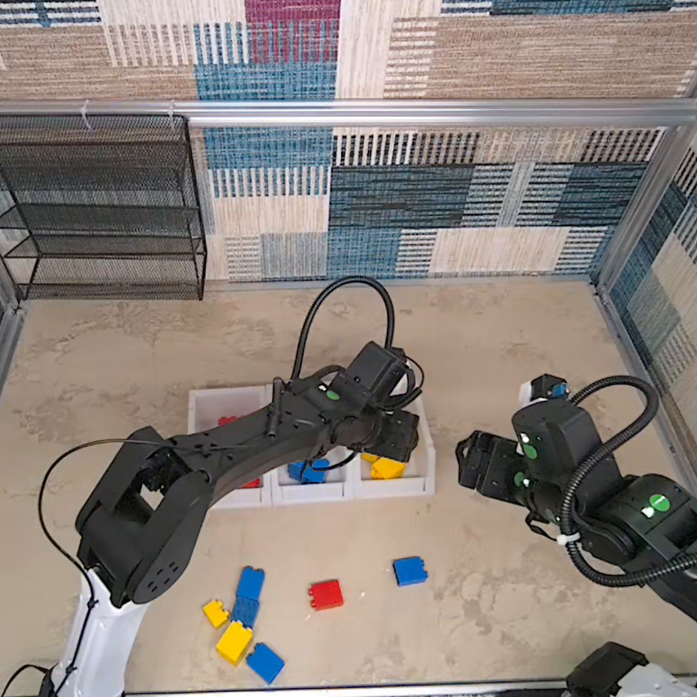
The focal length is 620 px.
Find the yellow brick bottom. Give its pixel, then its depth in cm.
(233, 645), 79.4 cm
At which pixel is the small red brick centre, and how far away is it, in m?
(322, 595), 0.850 m
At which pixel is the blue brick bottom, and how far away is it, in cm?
(264, 659), 80.2 cm
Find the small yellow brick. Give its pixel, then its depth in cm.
(215, 614), 83.1 cm
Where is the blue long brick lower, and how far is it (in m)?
(251, 580), 0.863 m
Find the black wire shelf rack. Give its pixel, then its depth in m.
(71, 206), 1.116 m
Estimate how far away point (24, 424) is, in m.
1.03
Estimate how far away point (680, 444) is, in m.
1.05
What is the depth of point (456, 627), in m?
0.83
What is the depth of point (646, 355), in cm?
114.1
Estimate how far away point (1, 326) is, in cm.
123.1
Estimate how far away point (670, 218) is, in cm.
105.8
